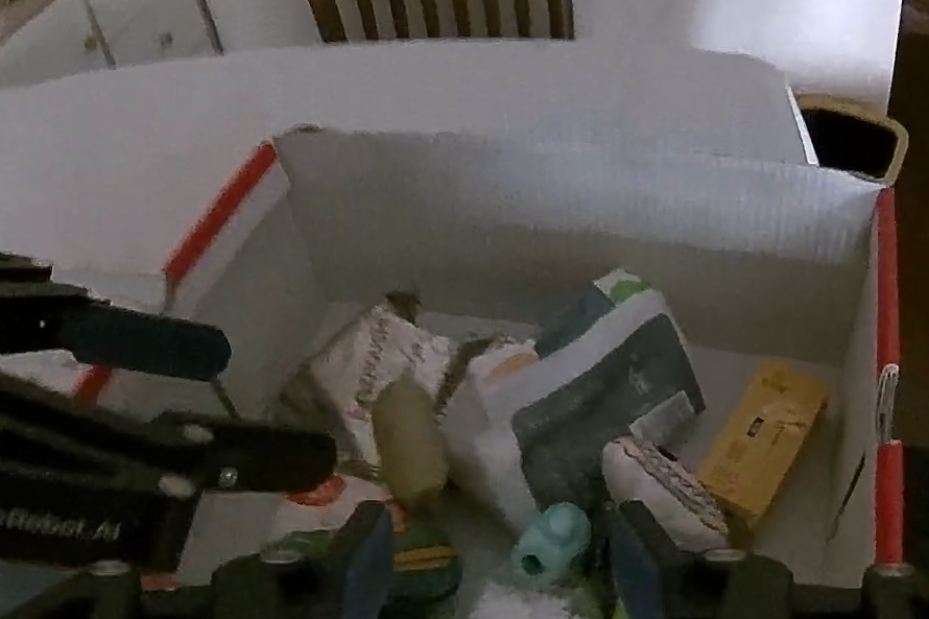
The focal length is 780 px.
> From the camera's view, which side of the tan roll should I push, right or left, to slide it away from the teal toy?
Right.
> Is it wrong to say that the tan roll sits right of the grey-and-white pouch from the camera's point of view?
Yes.
